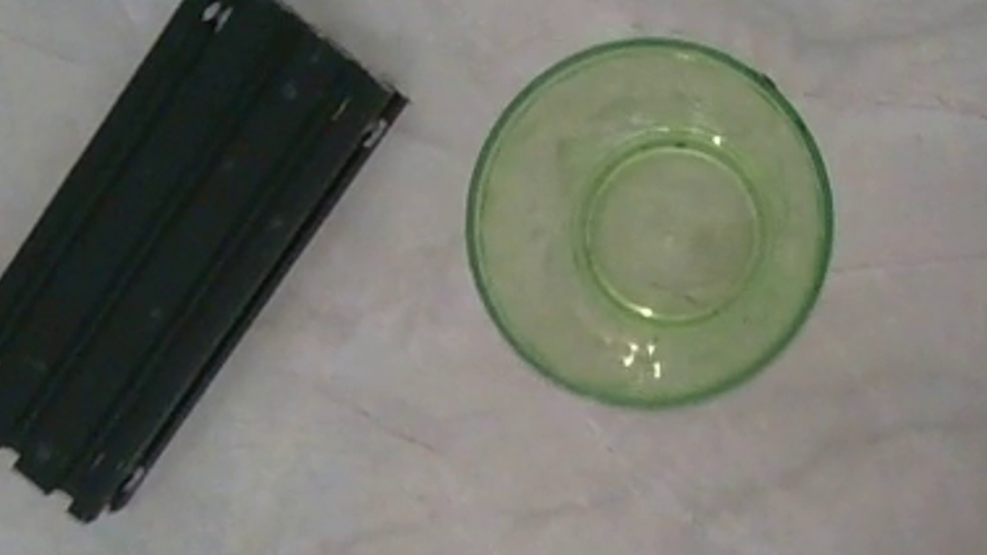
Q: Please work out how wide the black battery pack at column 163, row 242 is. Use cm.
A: Just about 6.1 centimeters.
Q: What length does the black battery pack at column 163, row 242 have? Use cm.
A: 14.5 centimeters.
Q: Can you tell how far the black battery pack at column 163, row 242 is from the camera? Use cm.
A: 27.6 centimeters, roughly.
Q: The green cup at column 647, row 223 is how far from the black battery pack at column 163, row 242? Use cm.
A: Straight line: 13.1 centimeters.
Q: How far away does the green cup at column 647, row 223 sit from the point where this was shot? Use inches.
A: 11.1 inches from the camera.
